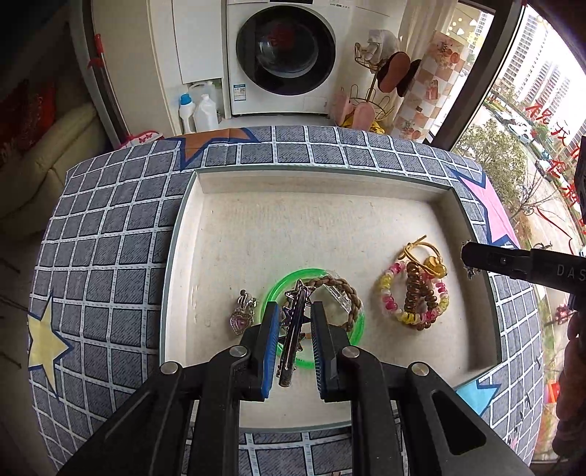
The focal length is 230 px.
Question: What's the camera's distance to the cream tray at (311, 227)? Answer in mm. Reply in plain English.
Answer: Estimated at 210mm.

Question: How far back from the lens is the point at (176, 324)? Answer in mm. Reply in plain English.
Answer: Looks like 146mm.

Question: What's the depth to the point at (356, 148)? Answer in mm. Reply in plain English.
Answer: Estimated at 273mm.

Question: How far from the camera would you say the shoe rack at (373, 92) is? Answer in mm. Reply in plain English.
Answer: 1026mm from the camera.

Question: Estimate the true distance between the metal star hair clip at (293, 329) and the point at (246, 382). Answer in mm. Reply in plain English.
Answer: Estimated: 58mm.

